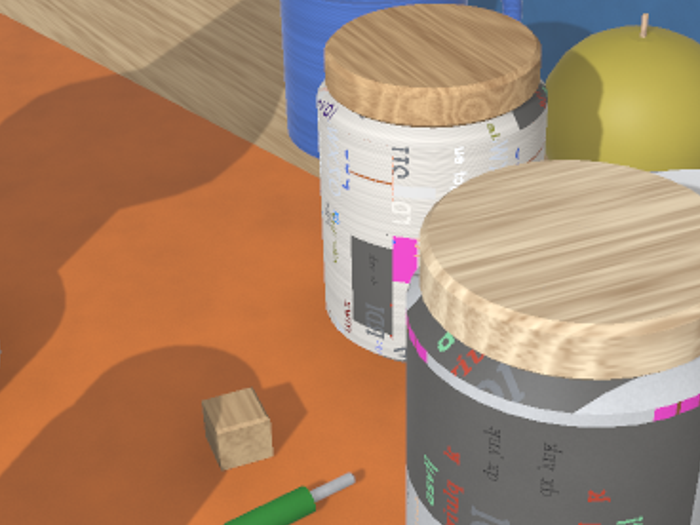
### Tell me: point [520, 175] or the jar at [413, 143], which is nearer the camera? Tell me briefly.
Should be point [520, 175].

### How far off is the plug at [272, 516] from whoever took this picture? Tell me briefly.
The depth is 15.8 inches.

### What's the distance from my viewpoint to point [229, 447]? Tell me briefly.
It's roughly 16.7 inches from the lens.

